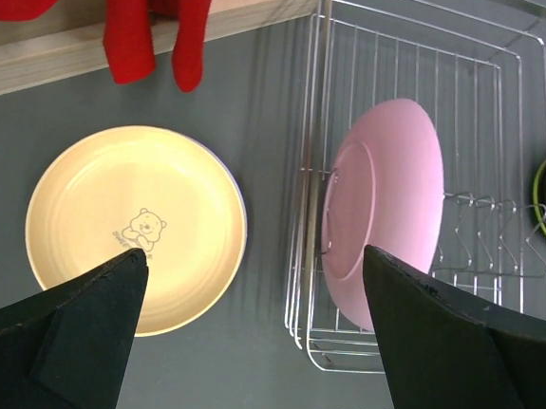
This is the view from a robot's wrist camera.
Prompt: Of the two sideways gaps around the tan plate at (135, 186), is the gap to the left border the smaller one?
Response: yes

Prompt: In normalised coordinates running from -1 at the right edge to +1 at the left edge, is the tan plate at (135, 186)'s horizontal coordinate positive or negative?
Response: positive

